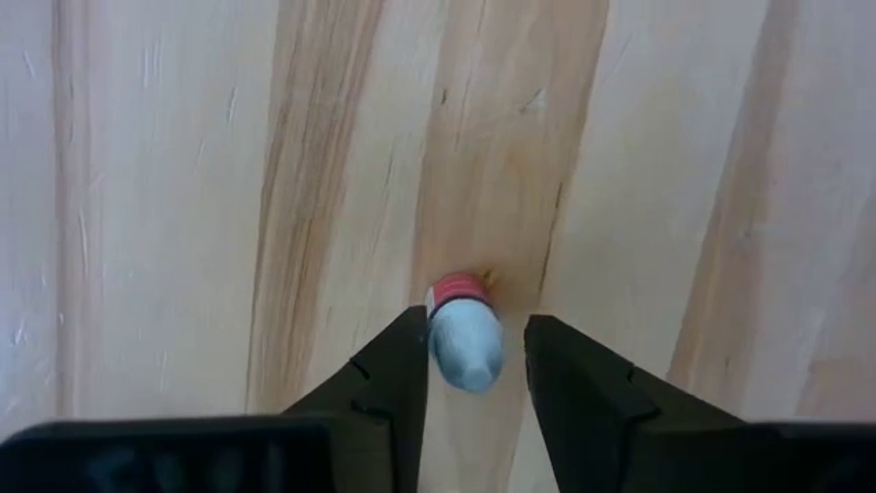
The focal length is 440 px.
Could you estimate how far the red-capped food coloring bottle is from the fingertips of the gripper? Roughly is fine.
1 cm
